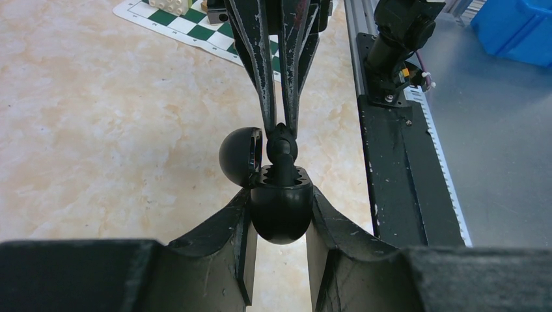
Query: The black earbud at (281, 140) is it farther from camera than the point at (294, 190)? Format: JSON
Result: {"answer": true}
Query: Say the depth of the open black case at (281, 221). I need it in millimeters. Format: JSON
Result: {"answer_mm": 98}
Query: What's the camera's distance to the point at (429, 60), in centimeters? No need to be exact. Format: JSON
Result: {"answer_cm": 58}
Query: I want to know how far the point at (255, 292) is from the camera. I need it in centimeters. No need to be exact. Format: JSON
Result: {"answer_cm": 28}
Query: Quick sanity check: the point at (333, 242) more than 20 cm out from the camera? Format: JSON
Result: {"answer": false}
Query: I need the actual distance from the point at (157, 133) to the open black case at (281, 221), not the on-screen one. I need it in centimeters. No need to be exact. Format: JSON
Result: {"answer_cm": 31}
